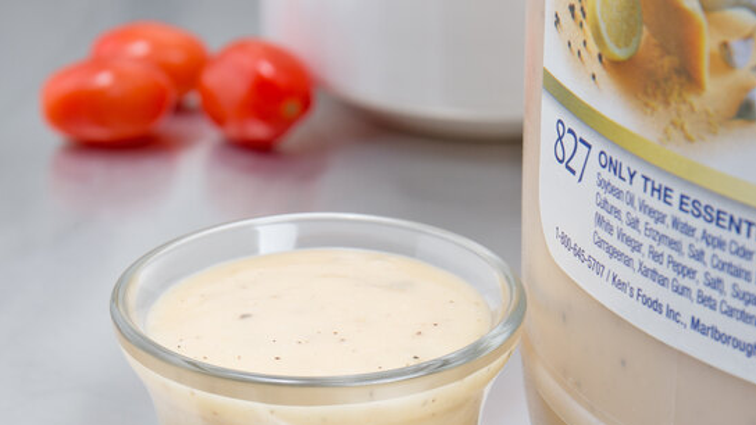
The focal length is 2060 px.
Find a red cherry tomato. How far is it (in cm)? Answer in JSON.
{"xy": [107, 100], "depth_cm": 51.6}
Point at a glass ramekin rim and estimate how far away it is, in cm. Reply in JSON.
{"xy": [368, 378], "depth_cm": 30.1}
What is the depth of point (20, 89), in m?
0.569
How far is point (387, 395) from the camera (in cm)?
30.4
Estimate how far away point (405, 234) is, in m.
0.356
